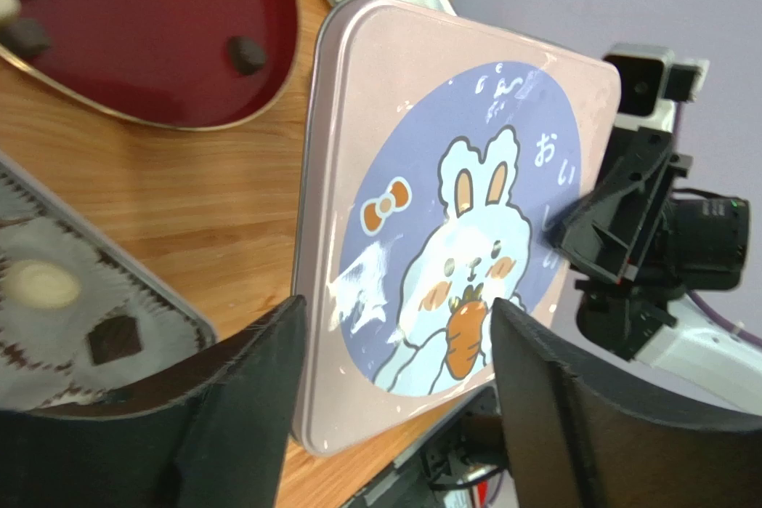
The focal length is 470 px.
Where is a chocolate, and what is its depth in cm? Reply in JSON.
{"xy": [114, 341], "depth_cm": 28.0}
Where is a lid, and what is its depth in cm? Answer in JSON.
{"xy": [463, 113], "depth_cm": 18.0}
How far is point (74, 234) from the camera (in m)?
0.262
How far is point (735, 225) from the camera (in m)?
0.335
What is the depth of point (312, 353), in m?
0.169
